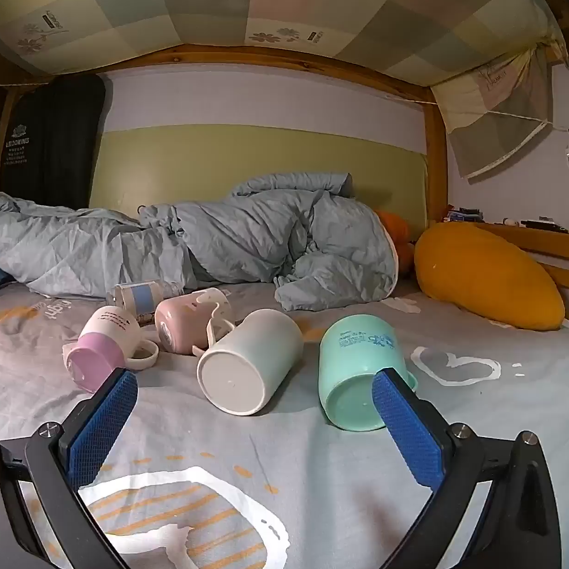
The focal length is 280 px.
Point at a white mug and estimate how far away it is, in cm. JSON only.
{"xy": [241, 370], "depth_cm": 24.2}
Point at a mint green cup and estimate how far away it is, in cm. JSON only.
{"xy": [359, 346], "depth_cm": 23.2}
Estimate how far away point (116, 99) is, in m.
0.857
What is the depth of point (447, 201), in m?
1.054
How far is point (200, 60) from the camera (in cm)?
83.3
